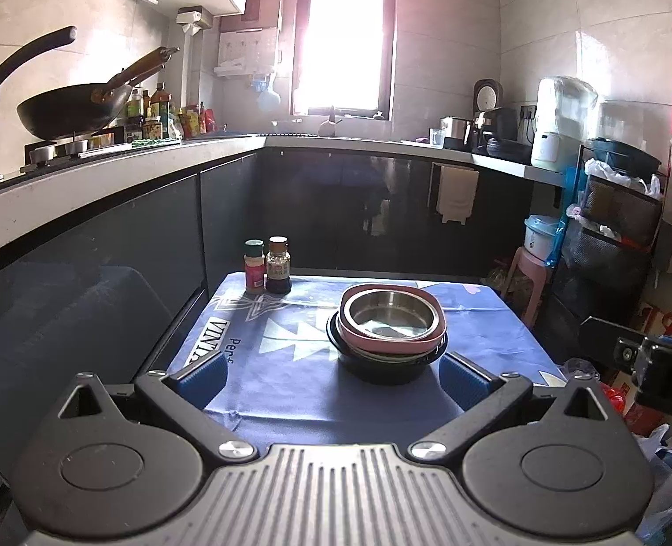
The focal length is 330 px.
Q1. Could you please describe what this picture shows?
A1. It shows a kitchen with dark cabinets and a pale counter, seen from behind a robot gripper facing a blue-covered table that holds stacked bowls and two small bottles.

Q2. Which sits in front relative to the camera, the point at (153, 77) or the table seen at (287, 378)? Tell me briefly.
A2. Looks like the table seen at (287, 378).

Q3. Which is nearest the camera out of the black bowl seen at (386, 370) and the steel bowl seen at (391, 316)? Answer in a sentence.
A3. That's the black bowl.

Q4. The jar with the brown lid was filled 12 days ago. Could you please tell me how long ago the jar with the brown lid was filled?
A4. 12 days ago.

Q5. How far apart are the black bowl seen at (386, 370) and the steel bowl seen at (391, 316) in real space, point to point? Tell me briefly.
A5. Somewhere around 9.8 cm.

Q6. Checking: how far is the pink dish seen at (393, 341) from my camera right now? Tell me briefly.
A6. Around 36.8 cm.

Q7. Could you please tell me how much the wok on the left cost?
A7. I'm afraid I can't tell the wok's price from a photo.

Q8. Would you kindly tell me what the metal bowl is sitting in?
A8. A pink dish.

